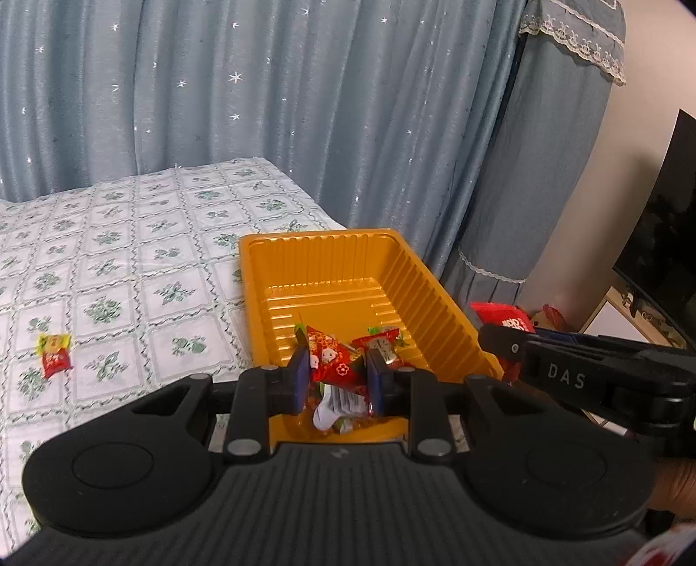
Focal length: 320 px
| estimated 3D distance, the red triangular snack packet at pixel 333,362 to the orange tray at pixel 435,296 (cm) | 23.4 |
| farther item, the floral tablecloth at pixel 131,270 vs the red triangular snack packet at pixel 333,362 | floral tablecloth |
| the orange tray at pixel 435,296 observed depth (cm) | 35.3 |
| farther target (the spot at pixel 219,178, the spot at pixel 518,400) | spot at pixel 219,178 |
